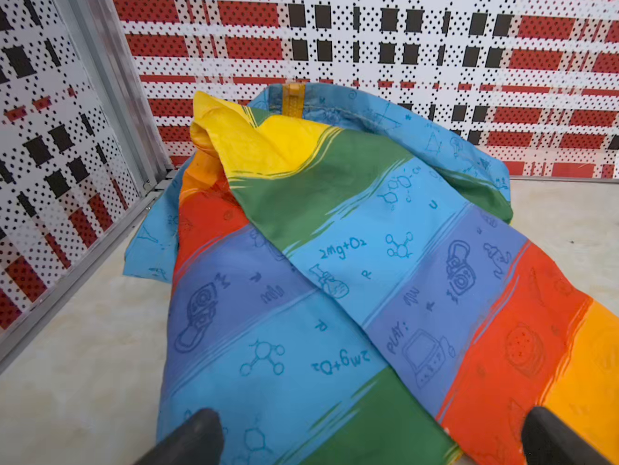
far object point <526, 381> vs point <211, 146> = point <211, 146>
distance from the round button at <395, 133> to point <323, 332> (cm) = Not in view
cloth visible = Yes
